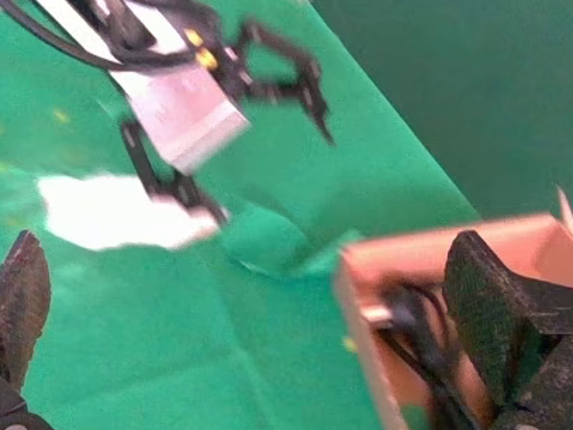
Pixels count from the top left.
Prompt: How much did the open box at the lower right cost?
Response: I can't tell its price from what I see.

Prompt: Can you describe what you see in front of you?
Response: I see a green covered surface with an open, orange-brown box at the lower right holding dark items and cables. Another robot arm with a black two-fingered gripper reaches in from the upper left, near a white, flat item. My own dark gripper fingers show at the left and right edges, and the view is a bit blurry.

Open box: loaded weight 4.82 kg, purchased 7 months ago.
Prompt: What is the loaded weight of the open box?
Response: 4.82 kg

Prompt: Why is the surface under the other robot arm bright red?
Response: It isn't red; it's green.

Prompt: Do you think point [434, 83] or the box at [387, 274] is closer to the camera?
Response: box at [387, 274]

